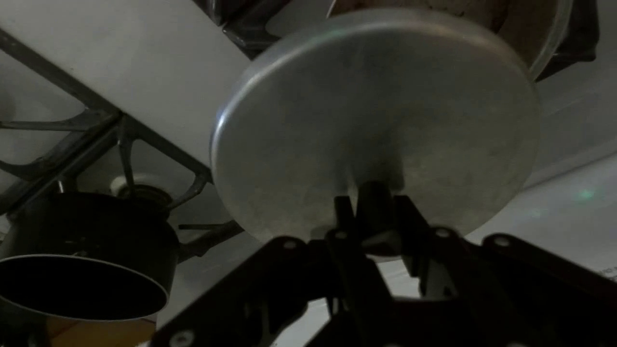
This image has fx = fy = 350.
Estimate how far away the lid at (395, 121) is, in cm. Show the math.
True size ≈ 13.5 cm
Edges: (214, 129), (539, 116)
Size in pixels = √((539 − 214)² + (129 − 116)²) = 325 px
Depth = focal length × true size ÷ size in pixels = 350 × 13.5 ÷ 325 = 14.5 cm
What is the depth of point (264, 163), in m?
0.165
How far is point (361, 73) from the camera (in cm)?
13.1
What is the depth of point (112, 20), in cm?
28.8
